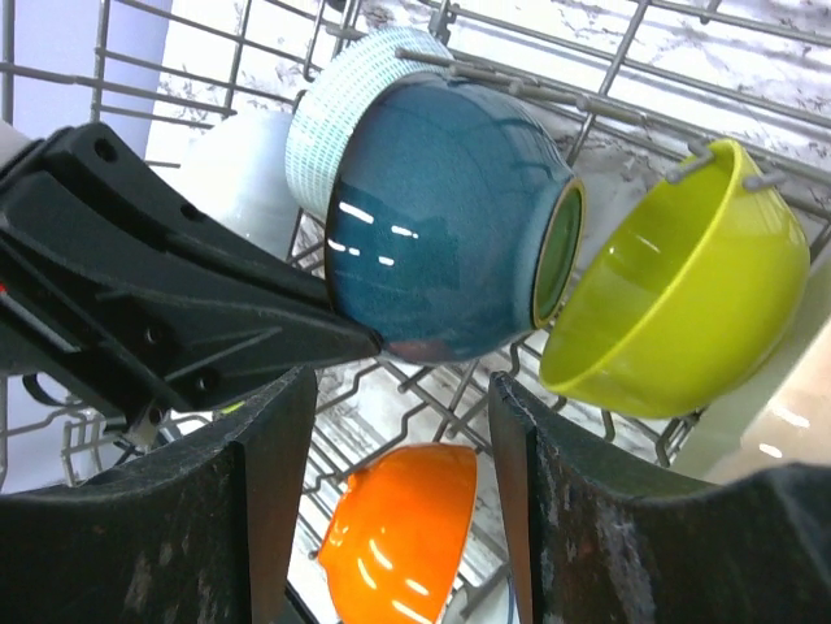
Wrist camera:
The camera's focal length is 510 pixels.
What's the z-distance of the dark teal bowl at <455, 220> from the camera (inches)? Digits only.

6.6

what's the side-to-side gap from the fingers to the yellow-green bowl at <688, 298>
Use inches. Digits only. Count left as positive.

-3.2

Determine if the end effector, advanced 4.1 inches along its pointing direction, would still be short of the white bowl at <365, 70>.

Yes

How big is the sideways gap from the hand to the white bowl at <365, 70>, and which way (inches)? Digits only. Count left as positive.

+0.7

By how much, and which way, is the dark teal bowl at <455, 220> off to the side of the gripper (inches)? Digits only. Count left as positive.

-0.7

